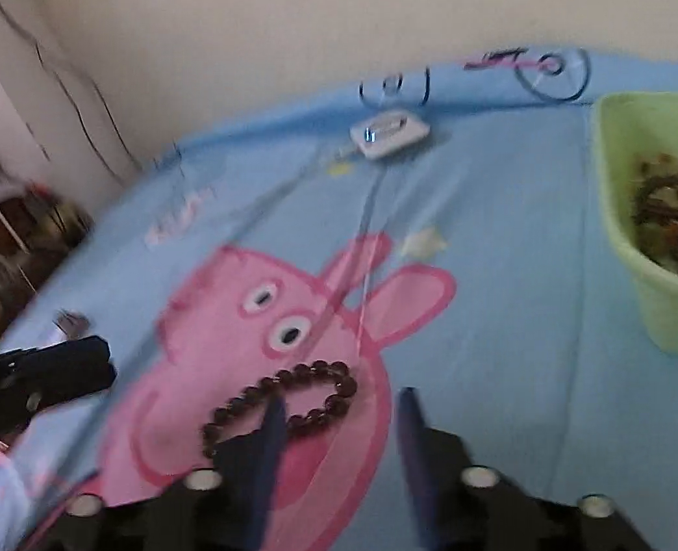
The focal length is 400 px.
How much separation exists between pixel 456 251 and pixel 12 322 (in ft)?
2.54

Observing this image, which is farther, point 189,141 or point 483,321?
point 189,141

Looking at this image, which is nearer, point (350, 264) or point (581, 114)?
point (350, 264)

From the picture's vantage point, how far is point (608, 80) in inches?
9.94

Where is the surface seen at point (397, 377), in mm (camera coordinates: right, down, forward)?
(25, 44, 166)

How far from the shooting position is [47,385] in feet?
0.41

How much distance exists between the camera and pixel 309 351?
199 mm

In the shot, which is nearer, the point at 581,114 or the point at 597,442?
the point at 597,442

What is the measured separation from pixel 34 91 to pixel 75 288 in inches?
18.38

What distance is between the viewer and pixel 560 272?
171 mm

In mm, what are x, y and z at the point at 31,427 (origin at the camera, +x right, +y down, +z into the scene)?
(-274, 128, 257)

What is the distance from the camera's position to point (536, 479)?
110mm

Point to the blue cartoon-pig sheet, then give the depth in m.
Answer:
[533,318], 0.160 m

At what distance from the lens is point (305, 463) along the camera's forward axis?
151mm

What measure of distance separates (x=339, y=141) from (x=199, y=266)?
0.19m

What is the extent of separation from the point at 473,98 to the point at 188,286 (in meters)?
0.30

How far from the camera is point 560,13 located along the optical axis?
26.3cm

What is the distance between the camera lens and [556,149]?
24.8cm
